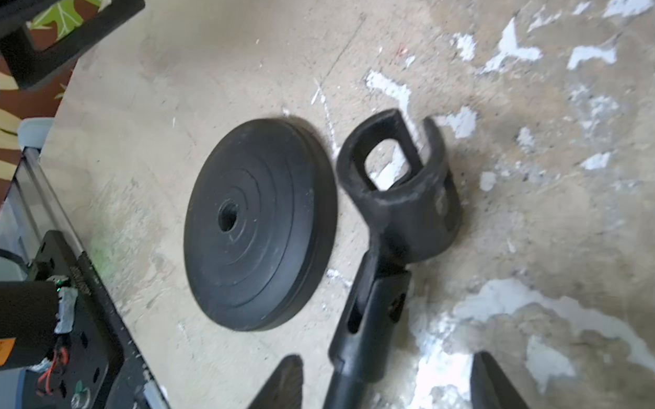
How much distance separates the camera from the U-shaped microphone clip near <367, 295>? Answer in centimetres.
13.4
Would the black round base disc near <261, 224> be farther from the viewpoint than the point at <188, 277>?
no
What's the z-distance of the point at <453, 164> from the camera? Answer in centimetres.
14.8
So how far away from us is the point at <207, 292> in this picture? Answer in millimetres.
214
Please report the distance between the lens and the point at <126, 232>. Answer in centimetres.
33.0
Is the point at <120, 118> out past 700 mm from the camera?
no
